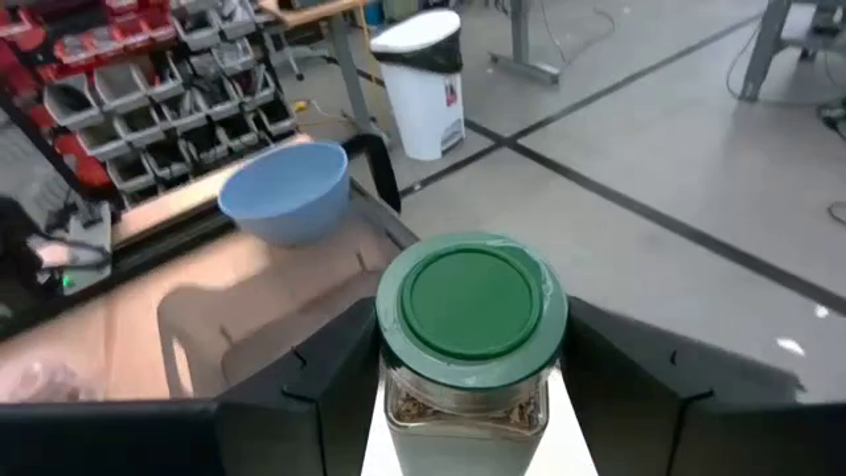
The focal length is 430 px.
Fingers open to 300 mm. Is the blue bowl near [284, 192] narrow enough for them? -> Yes
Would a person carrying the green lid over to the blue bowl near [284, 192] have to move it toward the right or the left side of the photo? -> Left
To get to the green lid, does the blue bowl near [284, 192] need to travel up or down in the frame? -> Down
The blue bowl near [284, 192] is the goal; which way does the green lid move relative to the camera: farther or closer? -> Farther
